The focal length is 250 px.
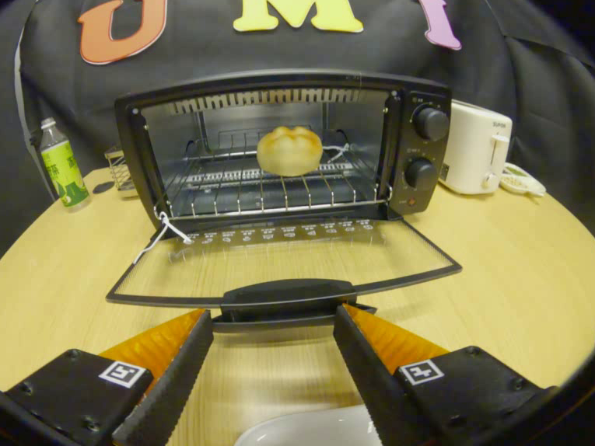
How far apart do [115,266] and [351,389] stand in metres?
0.282

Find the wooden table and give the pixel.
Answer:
(509, 295)

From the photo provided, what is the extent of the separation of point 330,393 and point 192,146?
0.383 metres

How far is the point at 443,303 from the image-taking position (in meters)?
0.194

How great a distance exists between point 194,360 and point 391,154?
25.6 centimetres

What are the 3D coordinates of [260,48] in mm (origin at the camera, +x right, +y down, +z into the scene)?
(-76, -485, 457)

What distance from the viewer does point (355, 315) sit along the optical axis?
13.2cm

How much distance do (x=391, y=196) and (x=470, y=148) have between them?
18.9 centimetres

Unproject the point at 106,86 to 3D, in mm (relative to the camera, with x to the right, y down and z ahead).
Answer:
(-495, -412, 408)

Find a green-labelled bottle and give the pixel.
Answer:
(62, 162)

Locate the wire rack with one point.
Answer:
(267,194)

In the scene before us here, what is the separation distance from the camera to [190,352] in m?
0.094

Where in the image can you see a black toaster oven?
(283,148)

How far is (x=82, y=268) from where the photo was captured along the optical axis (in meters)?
0.221

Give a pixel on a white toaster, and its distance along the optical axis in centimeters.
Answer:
(477, 149), 29.1 centimeters

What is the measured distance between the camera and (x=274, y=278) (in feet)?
0.775

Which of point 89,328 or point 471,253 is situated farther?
point 471,253

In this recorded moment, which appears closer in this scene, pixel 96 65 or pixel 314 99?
pixel 314 99

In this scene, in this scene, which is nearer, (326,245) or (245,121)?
(326,245)

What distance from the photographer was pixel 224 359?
15.5 cm

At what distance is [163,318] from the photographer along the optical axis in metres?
0.183

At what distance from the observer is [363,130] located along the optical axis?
0.923 ft
